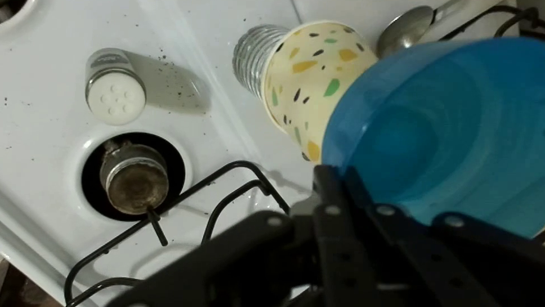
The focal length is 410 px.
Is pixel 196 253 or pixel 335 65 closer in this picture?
pixel 196 253

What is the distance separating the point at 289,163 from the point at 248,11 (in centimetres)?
16.7

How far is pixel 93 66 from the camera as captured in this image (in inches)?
12.14

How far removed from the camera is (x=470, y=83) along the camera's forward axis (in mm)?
189

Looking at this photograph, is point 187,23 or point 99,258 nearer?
point 187,23

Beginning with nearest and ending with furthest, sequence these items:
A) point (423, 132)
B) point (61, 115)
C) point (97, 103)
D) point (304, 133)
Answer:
point (423, 132), point (304, 133), point (97, 103), point (61, 115)

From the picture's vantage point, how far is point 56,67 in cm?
34.5

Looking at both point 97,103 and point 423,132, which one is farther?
point 97,103

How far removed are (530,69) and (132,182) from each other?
0.334 m

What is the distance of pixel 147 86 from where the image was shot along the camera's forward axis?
0.382 metres

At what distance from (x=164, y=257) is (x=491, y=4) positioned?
0.460 metres

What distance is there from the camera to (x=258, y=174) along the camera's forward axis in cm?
43.2

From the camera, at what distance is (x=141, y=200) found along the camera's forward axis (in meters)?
0.408

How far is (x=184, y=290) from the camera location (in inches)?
3.60

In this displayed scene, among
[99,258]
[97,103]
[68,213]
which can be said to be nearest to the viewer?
[97,103]

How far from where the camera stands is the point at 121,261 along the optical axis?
446 millimetres

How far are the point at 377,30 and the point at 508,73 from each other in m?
0.255

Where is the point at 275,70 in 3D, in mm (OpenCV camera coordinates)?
(2, -54, 269)

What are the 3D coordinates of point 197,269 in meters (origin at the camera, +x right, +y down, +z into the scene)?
(-0.018, 0.028, 0.098)

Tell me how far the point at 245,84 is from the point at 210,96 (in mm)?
63

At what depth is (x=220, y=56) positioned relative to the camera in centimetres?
37.4

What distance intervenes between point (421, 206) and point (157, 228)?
0.828 ft

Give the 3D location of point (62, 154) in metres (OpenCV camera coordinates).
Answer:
(-0.195, 0.001, 0.377)
